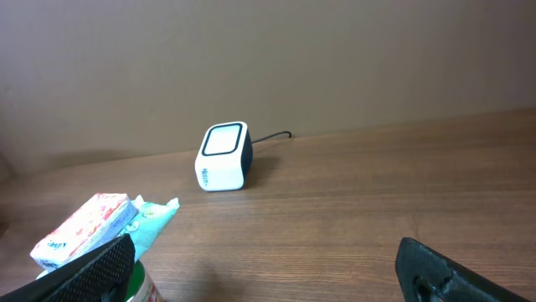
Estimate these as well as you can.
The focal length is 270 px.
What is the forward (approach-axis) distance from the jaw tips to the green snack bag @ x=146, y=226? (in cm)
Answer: I'd say 13.3 centimetres.
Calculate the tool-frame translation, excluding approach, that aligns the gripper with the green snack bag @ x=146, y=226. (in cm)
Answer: Shift 11.5 centimetres to the left and 10.2 centimetres down.
